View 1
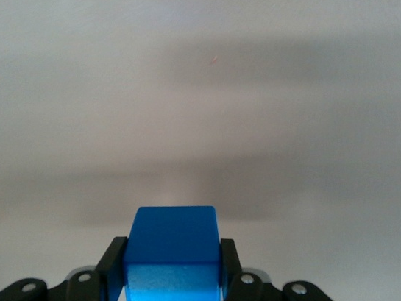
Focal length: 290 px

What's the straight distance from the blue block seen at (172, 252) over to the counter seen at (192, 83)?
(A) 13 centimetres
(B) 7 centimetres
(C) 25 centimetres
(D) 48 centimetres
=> (A) 13 centimetres
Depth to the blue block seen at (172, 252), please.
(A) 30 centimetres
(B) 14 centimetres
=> (B) 14 centimetres
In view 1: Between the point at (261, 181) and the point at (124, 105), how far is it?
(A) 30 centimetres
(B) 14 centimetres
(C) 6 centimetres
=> (B) 14 centimetres
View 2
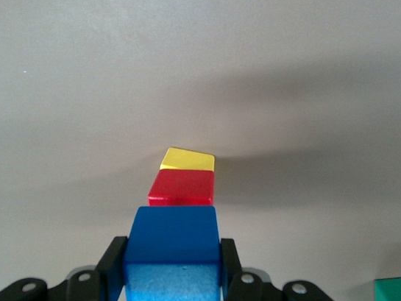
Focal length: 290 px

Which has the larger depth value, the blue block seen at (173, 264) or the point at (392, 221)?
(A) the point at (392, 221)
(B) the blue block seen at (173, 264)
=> (A) the point at (392, 221)
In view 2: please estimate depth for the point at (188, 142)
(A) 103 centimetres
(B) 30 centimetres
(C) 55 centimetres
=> (B) 30 centimetres
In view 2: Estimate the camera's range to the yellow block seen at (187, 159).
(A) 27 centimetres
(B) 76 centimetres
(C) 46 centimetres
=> (A) 27 centimetres
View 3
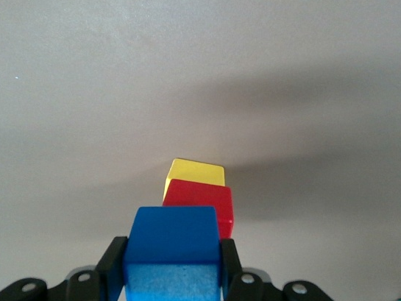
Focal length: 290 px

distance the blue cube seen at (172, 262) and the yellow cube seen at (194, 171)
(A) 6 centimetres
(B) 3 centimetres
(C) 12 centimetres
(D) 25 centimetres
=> (C) 12 centimetres
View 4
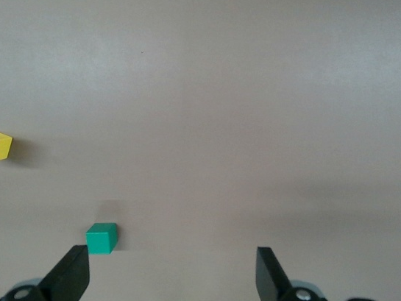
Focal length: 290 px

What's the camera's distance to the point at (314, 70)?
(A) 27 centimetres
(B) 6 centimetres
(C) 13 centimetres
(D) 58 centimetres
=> (D) 58 centimetres
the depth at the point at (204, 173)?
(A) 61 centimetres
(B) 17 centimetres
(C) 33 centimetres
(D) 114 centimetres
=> (A) 61 centimetres
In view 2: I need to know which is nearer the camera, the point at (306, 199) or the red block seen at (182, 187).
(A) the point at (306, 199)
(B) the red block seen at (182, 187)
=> (B) the red block seen at (182, 187)
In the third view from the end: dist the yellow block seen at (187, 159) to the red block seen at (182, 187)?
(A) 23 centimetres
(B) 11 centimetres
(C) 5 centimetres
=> (C) 5 centimetres
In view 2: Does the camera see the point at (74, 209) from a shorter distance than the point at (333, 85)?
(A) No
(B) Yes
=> (A) No
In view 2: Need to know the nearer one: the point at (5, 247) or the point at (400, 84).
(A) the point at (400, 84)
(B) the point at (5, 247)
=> (A) the point at (400, 84)
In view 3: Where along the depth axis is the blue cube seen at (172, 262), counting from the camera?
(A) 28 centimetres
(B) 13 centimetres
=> (B) 13 centimetres
